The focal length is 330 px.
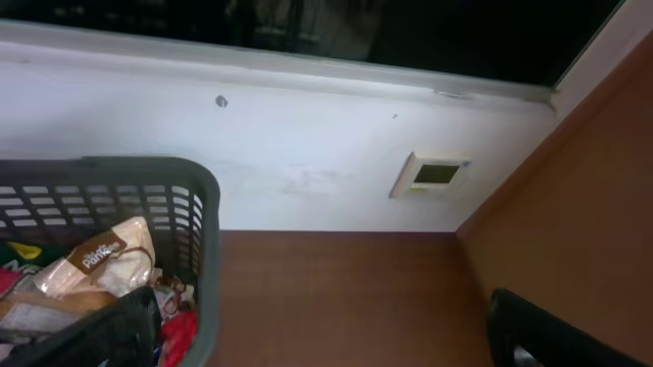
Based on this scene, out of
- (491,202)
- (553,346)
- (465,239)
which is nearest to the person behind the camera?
(553,346)

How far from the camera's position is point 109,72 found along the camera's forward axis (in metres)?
0.437

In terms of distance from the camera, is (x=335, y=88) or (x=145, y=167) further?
(x=335, y=88)

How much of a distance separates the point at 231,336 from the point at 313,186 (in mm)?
312

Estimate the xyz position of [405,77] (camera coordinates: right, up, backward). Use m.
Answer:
(0.128, 0.163, -0.518)

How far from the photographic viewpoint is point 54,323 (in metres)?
0.438

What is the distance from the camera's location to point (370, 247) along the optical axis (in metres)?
0.778

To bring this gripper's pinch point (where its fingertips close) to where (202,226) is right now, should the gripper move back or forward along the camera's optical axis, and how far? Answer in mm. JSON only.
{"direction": "forward", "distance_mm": 330}

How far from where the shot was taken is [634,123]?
0.507 meters

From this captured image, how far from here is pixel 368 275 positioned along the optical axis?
0.726m

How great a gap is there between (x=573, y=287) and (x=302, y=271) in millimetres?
496

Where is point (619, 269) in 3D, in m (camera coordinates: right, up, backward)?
(0.456, -0.135, -0.505)

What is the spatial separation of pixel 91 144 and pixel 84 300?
0.767 ft

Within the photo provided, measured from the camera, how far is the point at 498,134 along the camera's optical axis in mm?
609

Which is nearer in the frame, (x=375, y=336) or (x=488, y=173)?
(x=375, y=336)

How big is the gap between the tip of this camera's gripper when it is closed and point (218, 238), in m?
0.339

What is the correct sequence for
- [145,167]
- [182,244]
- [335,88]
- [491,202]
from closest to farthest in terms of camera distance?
[145,167], [335,88], [182,244], [491,202]

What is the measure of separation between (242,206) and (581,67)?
0.661 meters

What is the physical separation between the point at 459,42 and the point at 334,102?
0.694 feet

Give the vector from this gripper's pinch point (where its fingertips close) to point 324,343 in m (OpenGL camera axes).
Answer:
(0.003, -0.262, -0.514)

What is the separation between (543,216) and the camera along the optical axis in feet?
2.087

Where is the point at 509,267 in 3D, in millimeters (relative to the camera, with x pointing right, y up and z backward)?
(397, -182, -701)

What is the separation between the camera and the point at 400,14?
459 mm

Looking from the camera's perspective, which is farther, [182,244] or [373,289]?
[373,289]

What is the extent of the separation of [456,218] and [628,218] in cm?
34.2

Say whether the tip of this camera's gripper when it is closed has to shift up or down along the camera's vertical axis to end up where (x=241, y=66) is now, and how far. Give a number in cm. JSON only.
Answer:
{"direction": "up", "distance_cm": 19.5}

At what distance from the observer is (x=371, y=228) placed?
79.9 centimetres
